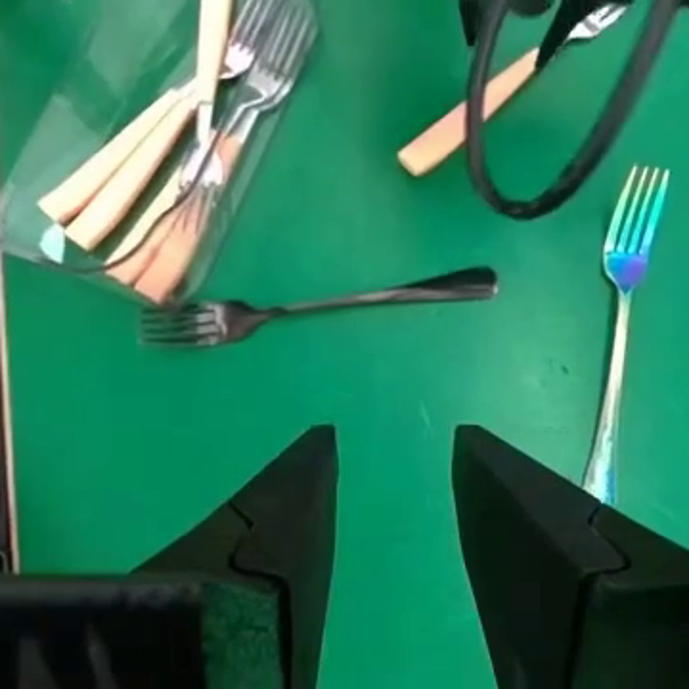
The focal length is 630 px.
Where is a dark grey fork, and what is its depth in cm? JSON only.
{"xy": [207, 324], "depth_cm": 37.3}
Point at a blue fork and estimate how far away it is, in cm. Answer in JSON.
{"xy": [638, 209], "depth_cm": 36.8}
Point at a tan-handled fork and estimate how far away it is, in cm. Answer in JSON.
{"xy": [169, 111], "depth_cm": 39.4}
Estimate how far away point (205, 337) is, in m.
0.372
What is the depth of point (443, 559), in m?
0.337
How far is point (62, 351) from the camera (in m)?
0.382
